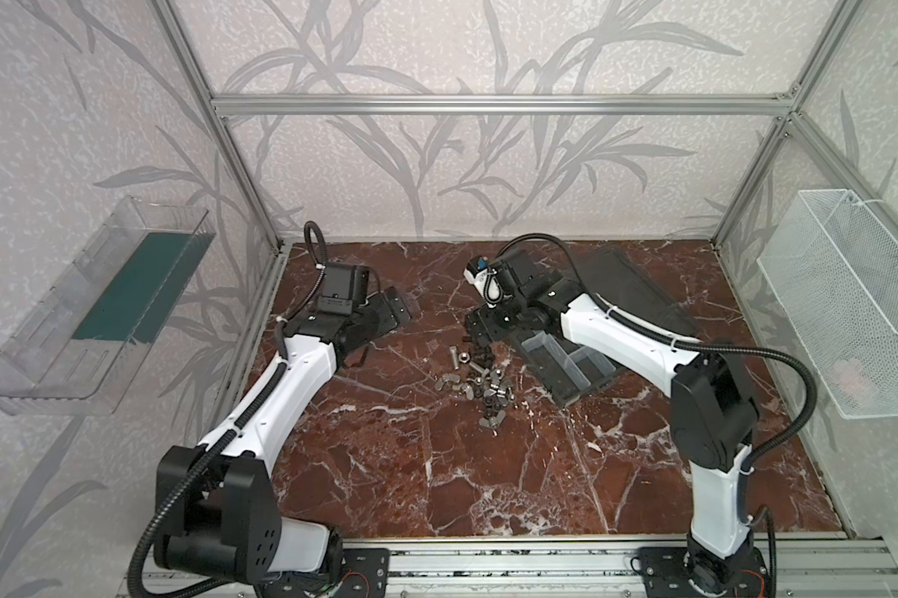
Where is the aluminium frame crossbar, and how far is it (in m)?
(248, 102), 0.962 m
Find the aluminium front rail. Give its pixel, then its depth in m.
(414, 575), 0.766 m
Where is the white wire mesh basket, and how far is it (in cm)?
(897, 355), 61.5 cm
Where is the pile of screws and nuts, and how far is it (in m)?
(478, 378), 0.969 m
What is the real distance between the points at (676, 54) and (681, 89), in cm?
8.0
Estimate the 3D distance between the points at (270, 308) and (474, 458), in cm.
60.0
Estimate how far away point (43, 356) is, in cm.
61.3
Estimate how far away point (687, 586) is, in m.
0.738
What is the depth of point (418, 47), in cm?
90.0
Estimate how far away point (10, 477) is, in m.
0.580
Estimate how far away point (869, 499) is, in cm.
81.9
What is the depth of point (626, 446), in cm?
89.4
